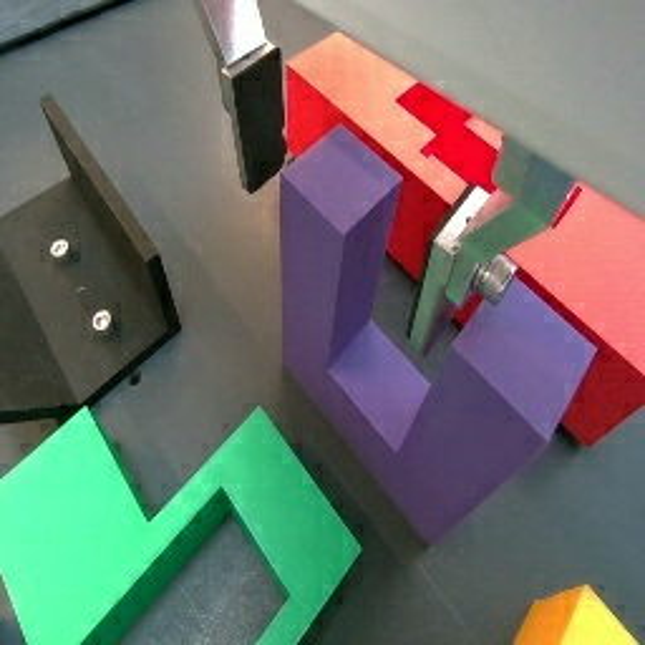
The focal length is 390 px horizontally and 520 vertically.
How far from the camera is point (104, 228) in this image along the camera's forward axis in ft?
0.75

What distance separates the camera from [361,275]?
0.15 m

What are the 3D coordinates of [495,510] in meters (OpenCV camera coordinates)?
(0.086, 0.068, 0.187)

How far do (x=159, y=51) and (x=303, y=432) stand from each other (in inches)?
11.21

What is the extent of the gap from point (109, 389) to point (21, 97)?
219mm

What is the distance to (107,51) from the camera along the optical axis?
1.081 feet

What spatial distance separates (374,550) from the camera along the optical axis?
17.7 cm

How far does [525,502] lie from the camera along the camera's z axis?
0.19 meters

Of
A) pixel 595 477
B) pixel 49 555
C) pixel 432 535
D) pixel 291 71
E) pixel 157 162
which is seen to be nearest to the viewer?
pixel 49 555

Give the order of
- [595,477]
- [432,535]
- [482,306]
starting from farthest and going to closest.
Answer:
[595,477]
[432,535]
[482,306]

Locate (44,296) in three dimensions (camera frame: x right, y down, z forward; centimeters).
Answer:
(-15.0, -1.1, 21.6)

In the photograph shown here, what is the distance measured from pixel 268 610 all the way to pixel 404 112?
205 mm

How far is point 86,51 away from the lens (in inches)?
12.90

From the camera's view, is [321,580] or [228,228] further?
[228,228]

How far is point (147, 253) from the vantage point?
0.18m

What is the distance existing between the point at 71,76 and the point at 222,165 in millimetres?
149

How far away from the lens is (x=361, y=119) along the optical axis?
220mm

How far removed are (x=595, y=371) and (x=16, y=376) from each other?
0.26 m

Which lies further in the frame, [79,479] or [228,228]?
[228,228]

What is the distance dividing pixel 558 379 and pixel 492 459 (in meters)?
0.03

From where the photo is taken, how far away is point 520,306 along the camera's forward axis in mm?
113

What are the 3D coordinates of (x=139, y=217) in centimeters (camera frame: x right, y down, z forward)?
(-11.3, -5.1, 25.3)
